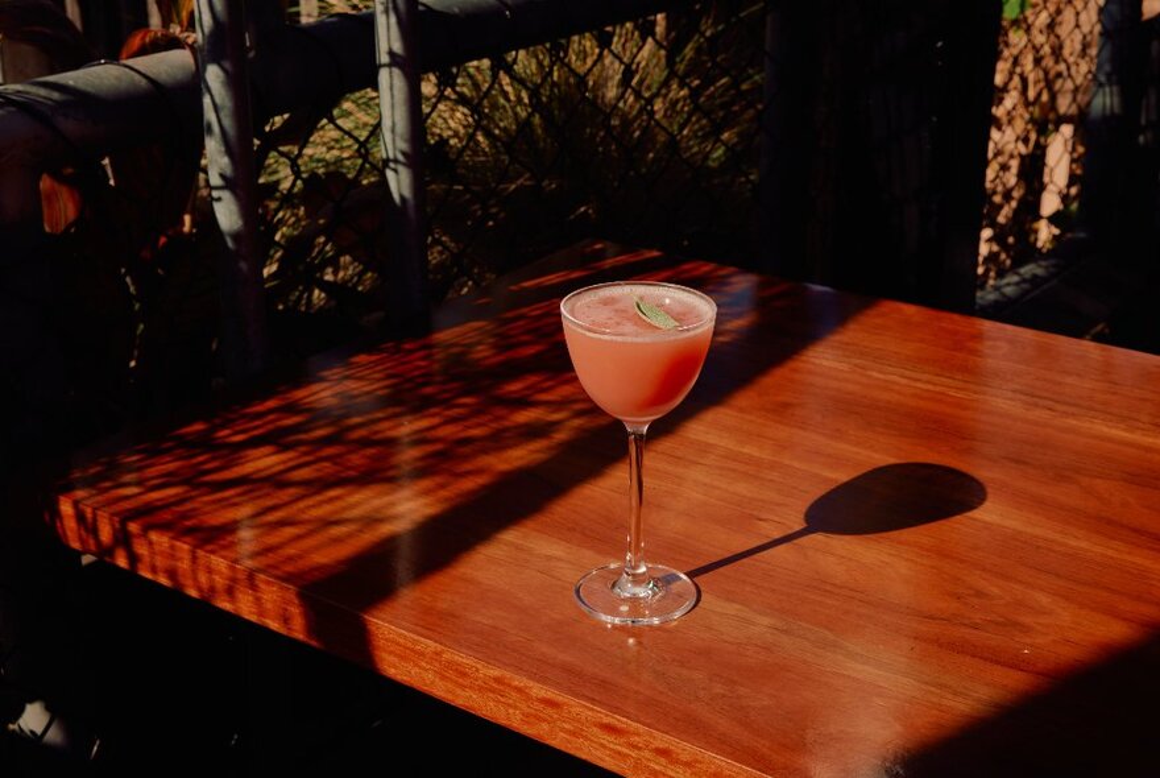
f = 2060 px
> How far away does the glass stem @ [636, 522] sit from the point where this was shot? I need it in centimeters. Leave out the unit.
105
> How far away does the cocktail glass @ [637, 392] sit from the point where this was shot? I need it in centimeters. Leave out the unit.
104
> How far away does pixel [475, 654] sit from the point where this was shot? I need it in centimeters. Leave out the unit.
100
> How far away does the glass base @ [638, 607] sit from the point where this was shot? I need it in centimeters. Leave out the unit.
103
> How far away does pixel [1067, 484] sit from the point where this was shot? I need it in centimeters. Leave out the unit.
116
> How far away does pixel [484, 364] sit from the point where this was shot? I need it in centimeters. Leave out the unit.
132
